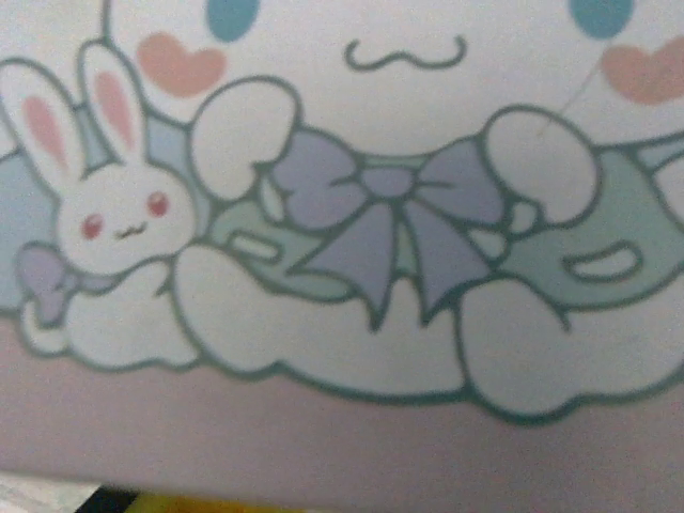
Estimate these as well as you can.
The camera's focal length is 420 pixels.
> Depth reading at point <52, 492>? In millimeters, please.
111
